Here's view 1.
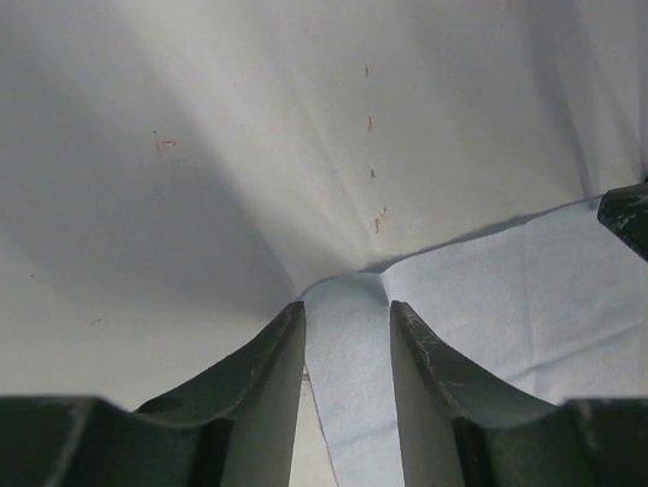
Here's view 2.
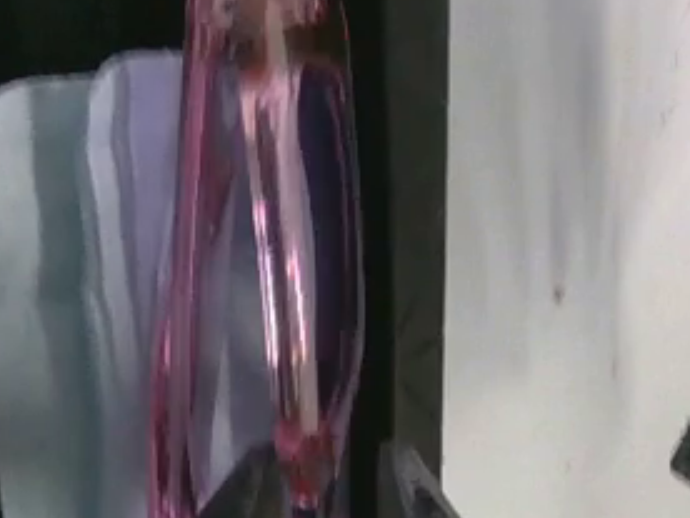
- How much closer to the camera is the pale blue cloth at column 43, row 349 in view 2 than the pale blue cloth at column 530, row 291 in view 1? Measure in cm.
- 3.9 centimetres
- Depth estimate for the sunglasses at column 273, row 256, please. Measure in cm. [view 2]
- 13.4 centimetres
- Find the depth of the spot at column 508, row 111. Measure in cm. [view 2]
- 20.4 centimetres
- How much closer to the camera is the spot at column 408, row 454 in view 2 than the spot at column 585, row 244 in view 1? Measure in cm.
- 3.7 centimetres
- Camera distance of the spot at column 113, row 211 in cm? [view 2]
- 13.2 centimetres
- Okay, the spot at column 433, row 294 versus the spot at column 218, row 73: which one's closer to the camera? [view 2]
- The spot at column 218, row 73
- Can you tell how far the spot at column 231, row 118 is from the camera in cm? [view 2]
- 13.0 centimetres
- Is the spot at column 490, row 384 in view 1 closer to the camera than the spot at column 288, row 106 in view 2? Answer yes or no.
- Yes
